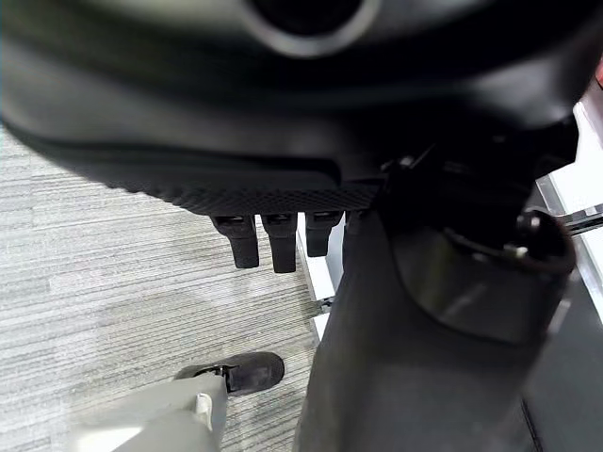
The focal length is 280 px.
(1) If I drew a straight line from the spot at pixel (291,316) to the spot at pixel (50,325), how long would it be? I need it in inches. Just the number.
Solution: 17.4
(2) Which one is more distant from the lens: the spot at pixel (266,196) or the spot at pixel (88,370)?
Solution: spot at pixel (88,370)
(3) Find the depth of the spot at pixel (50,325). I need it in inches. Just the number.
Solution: 20.0
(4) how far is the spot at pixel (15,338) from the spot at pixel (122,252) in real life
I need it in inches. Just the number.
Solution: 8.4
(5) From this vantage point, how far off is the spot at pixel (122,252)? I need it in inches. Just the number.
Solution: 22.4
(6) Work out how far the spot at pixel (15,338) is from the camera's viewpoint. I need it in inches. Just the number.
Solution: 19.2
